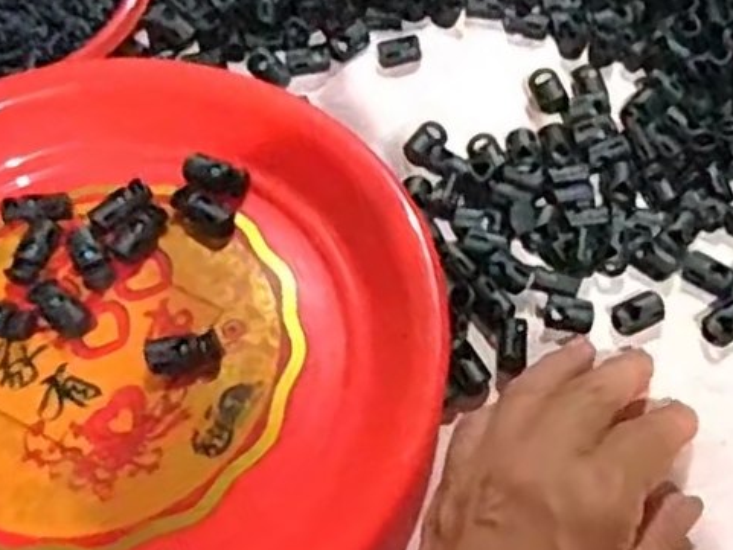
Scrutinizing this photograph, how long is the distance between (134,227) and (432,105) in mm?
141

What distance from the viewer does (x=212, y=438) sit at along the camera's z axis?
343mm

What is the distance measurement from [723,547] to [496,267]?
0.136 meters

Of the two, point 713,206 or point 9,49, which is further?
point 9,49

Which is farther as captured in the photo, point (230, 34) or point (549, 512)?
point (230, 34)

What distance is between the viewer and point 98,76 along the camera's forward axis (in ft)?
1.340

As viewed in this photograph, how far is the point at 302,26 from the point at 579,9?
0.133 m

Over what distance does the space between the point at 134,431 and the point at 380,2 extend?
228 mm

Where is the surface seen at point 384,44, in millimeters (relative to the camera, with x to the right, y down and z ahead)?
(10, -106, 425)

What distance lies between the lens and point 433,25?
17.40 inches

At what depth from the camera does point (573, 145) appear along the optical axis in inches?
15.57

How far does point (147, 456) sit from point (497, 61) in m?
0.239

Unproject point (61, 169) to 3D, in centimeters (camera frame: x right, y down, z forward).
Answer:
(-12.6, -4.4, 39.7)

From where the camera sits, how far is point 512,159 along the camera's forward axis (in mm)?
397

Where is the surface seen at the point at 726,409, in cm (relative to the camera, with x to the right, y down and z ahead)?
(13.9, 5.2, 33.9)

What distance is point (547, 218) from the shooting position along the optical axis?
0.381 meters

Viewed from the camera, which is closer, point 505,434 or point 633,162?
point 505,434

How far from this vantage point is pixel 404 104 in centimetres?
41.7

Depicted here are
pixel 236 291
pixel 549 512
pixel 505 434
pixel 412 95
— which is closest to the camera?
pixel 549 512

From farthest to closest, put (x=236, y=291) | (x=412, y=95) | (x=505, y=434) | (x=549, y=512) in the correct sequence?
(x=412, y=95) > (x=236, y=291) > (x=505, y=434) > (x=549, y=512)

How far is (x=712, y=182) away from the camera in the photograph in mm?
383

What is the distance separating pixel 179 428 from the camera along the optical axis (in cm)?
34.5

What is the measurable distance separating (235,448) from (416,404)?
70mm
